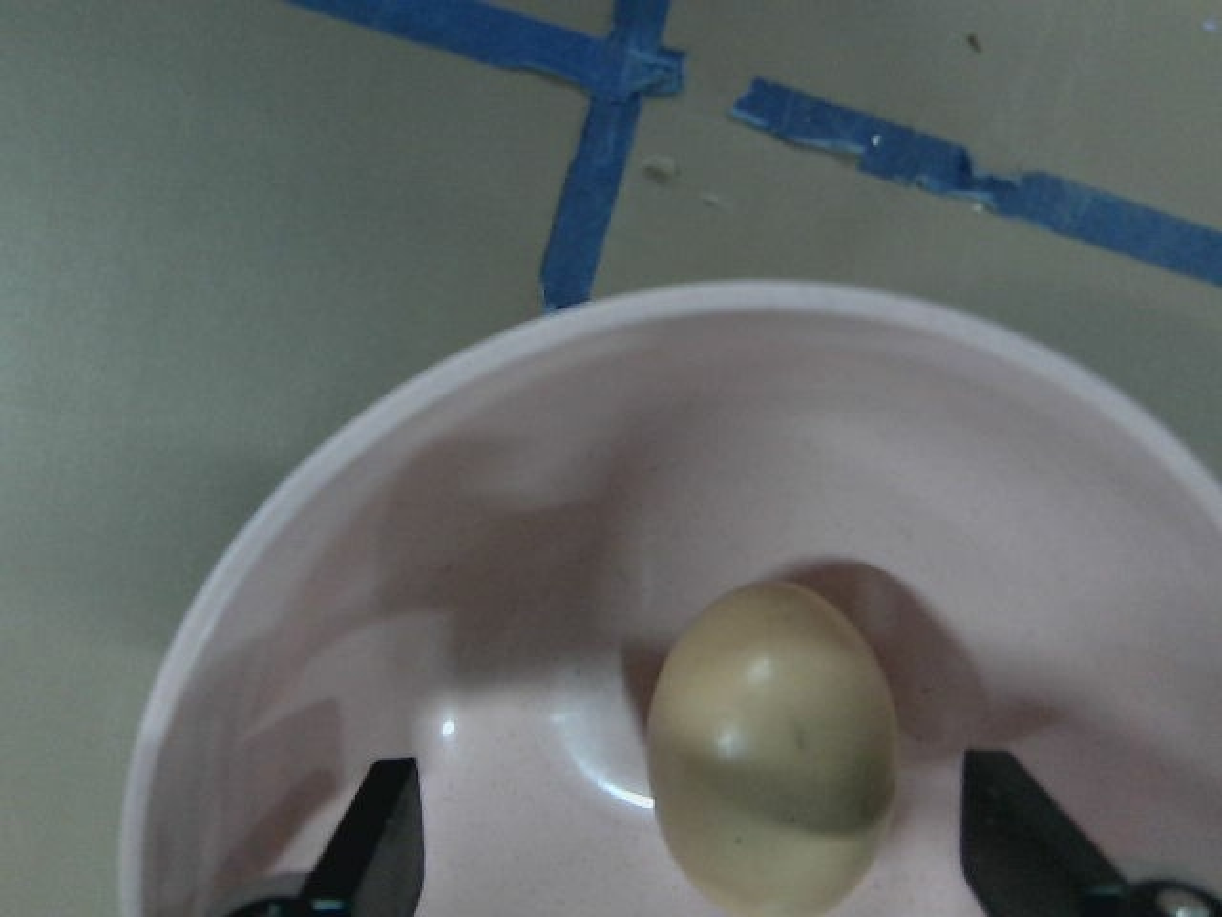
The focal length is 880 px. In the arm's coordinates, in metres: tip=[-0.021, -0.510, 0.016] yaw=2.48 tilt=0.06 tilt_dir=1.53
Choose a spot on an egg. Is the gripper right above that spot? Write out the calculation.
Egg: pixel (770, 736)
Where the gripper would land: (684, 778)
Offset right in the image ≈ 0.010 m
Offset up in the image ≈ 0.019 m
Image right, in the arm's axes = (cos(yaw), sin(yaw)) = (cos(2.48), sin(2.48)) = (-0.789, 0.614)
Image up, in the arm's axes = (-sin(yaw), cos(yaw)) = (-0.614, -0.789)
Move = offset right × image right + offset up × image up = 0.010 × (-0.789, 0.614) + 0.019 × (-0.614, -0.789) = (-0.020, -0.009) m
Target = tip + move = (-0.021, -0.510) + (-0.020, -0.009) = (-0.041, -0.519) m
Distance to move = √((-0.020)² + (-0.009)²) = 0.022 m
Lined up (within 0.02 m)? 0.022 ≥ 0.02, so no
